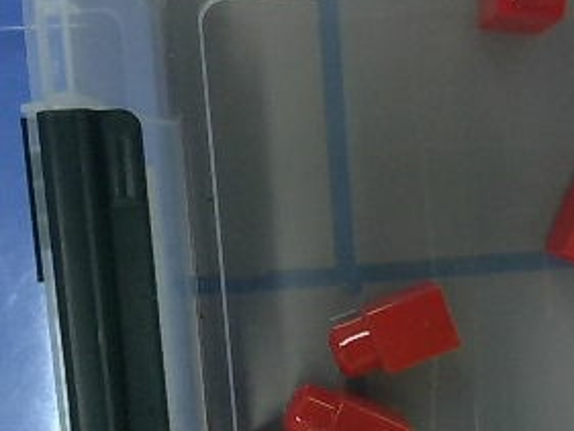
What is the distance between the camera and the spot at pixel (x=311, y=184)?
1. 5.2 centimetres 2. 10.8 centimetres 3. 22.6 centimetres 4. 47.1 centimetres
4
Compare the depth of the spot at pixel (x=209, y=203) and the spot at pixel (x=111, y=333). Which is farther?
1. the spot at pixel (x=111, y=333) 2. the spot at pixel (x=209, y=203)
2
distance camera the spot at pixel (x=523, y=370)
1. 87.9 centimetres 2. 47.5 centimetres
2
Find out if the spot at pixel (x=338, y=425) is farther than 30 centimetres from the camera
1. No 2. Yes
2
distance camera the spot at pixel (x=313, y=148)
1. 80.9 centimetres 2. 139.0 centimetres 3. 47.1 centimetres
3
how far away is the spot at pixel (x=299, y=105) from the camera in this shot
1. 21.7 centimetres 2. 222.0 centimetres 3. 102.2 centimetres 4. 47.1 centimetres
4
